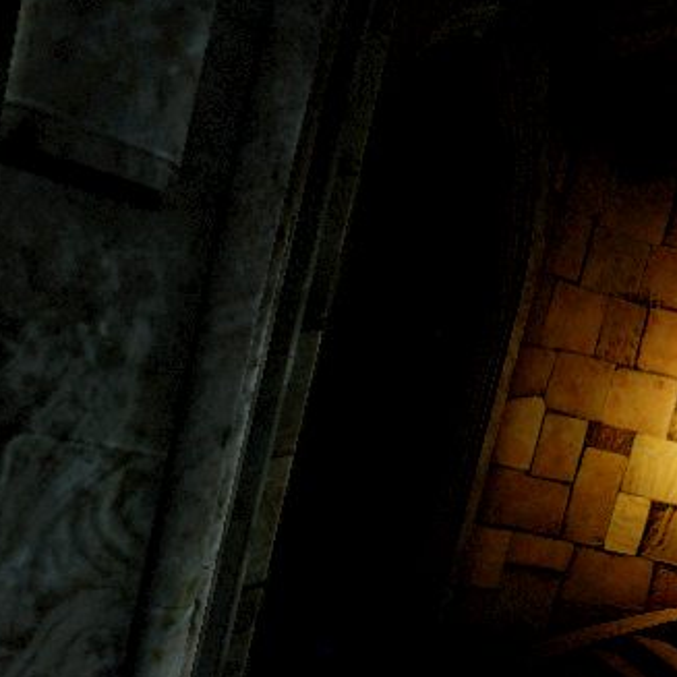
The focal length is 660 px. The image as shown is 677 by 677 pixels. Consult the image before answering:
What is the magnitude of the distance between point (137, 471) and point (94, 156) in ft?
1.11

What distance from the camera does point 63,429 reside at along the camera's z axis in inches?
27.8

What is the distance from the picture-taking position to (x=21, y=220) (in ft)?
2.27

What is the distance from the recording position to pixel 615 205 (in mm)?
7109

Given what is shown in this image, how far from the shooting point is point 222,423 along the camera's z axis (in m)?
0.76

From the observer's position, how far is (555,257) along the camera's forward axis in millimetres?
6816

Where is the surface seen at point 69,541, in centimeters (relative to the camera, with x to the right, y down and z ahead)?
(-31, 23, 71)

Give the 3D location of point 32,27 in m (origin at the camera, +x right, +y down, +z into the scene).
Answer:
(-0.26, -0.25, 0.59)

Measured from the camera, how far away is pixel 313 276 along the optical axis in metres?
1.81

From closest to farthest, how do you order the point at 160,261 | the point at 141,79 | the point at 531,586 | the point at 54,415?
the point at 141,79, the point at 54,415, the point at 160,261, the point at 531,586

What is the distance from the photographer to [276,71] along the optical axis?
2.55 ft

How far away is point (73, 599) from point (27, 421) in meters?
0.21

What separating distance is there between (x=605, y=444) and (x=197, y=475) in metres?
7.04

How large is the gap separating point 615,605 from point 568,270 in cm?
359

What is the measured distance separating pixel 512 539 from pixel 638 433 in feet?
5.76

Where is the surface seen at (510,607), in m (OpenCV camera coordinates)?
(1.80, 2.84, 6.72)

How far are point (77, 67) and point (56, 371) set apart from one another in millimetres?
295

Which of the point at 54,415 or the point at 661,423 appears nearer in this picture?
the point at 54,415

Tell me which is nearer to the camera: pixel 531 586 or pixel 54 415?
pixel 54 415

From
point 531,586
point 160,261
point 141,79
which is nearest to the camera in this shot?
point 141,79

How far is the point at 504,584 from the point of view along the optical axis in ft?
21.9

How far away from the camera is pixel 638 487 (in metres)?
7.13

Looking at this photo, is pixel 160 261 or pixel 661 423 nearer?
pixel 160 261
